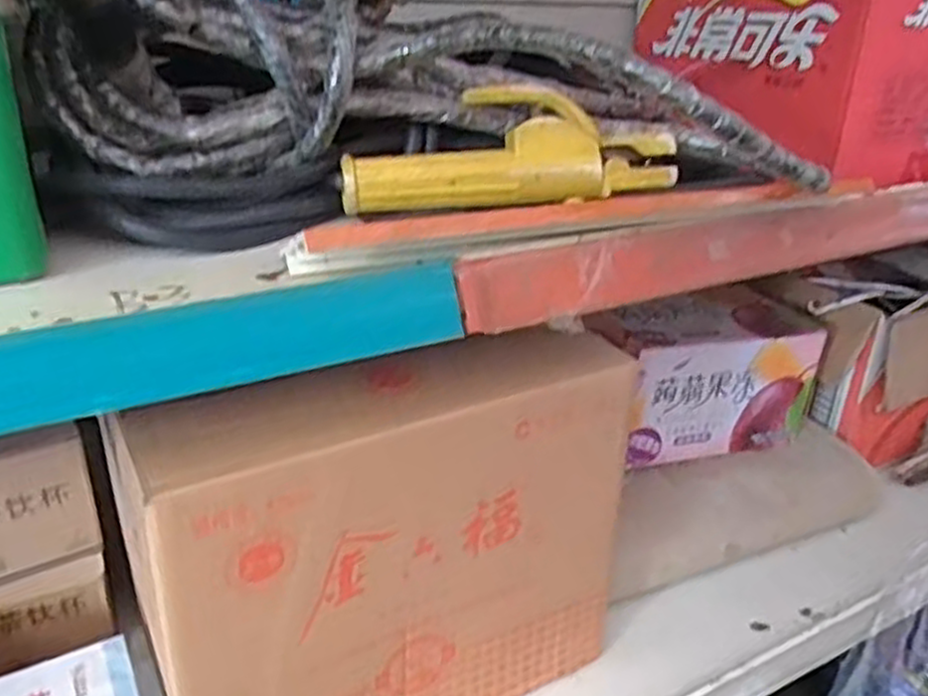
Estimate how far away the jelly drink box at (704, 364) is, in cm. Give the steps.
Endpoints: (583, 318), (826, 340)
Real span ≈ 26.8 cm
Span in the image = √((826 − 583)² + (340 − 318)²) = 244 px
Focal length ≈ 770 px
Distance = focal length × real span / span in the image = 770 × 26.8 / 244 = 84.6 cm
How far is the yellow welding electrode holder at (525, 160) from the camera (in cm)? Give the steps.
Endpoints: (340, 160), (673, 137)
Real span ≈ 22.2 cm
Span in the image = √((673 − 340)² + (160 − 137)²) = 334 px
Distance = focal length × real span / span in the image = 770 × 22.2 / 334 = 51.2 cm
